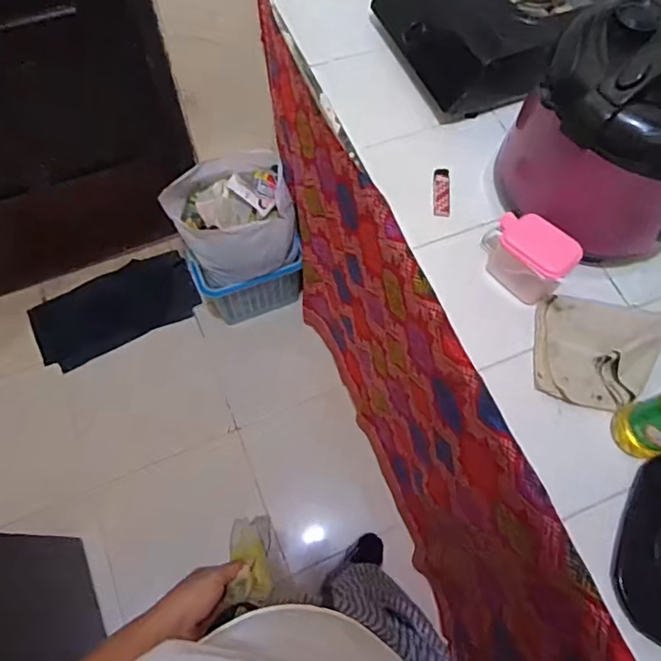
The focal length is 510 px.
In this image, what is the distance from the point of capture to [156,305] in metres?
1.509

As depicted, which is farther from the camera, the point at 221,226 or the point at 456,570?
the point at 221,226

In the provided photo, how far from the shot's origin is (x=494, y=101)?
0.861m

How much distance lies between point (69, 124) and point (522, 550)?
134.5cm

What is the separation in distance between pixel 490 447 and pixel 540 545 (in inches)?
4.89

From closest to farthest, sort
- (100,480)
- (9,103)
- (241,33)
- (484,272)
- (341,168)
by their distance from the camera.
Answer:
(484,272) < (341,168) < (241,33) < (9,103) < (100,480)

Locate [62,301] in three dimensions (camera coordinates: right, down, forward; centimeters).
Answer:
(-77.2, -8.4, 147.4)

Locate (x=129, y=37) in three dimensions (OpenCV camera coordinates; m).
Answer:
(-0.485, -0.707, 1.230)

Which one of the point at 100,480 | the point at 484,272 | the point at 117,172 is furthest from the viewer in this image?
the point at 100,480

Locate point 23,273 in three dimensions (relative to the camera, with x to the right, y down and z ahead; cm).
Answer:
(-84.8, -15.9, 141.3)

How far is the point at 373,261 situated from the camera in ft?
2.801

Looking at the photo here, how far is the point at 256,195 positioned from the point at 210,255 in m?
0.184

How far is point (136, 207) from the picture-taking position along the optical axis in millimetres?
1523

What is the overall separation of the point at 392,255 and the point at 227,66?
592 millimetres

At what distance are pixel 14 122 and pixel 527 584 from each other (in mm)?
1379

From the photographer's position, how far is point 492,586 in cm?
84.9

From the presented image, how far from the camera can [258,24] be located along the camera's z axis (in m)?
0.989

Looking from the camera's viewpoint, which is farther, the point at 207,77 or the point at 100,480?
the point at 100,480

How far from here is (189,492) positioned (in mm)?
1688

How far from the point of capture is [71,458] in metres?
1.559

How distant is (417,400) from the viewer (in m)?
0.904

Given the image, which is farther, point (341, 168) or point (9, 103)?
point (9, 103)

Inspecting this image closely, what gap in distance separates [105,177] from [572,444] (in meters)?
1.336
